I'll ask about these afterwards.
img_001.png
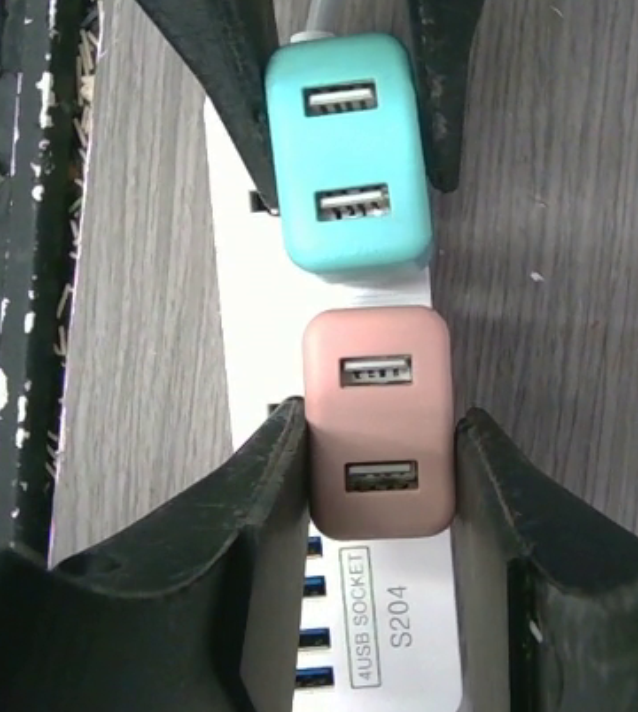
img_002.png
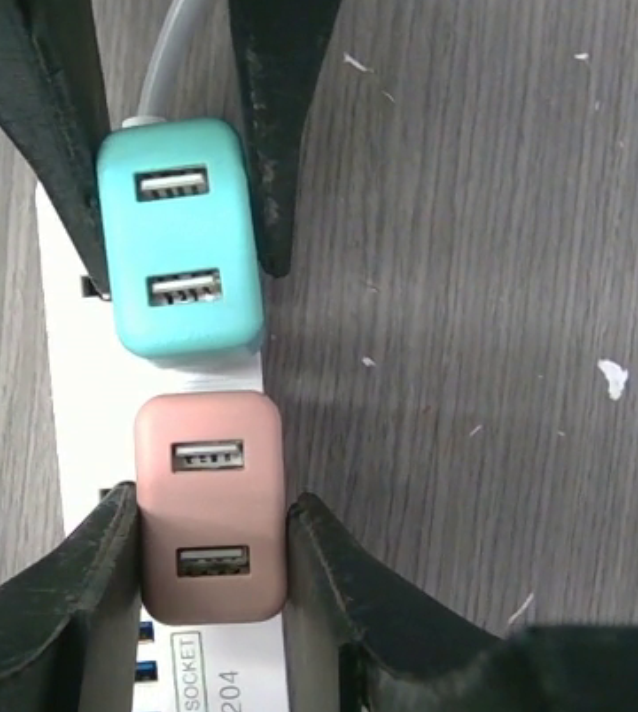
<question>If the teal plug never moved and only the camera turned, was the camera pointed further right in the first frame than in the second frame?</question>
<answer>no</answer>
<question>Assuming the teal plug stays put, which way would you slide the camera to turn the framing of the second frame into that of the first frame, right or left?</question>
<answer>left</answer>
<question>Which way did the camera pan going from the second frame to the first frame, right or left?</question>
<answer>left</answer>
